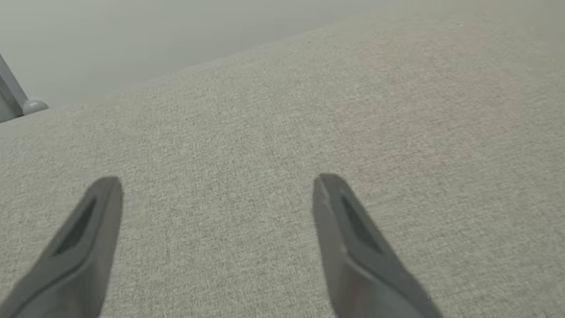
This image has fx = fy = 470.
From where the picture was taken, pixel column 381, row 61 is about 34.0 cm away.
The estimated distance from pixel column 77, row 144 to pixel column 18, row 73 is 40.1 cm.
Seen from the camera, pixel column 187, row 180 lies at a depth of 27.5 cm.
As the crow flies, pixel column 54, row 89 to pixel column 381, row 61 is 52.0 cm.
Pixel column 54, row 124 has a depth from the camera of 36.5 cm.
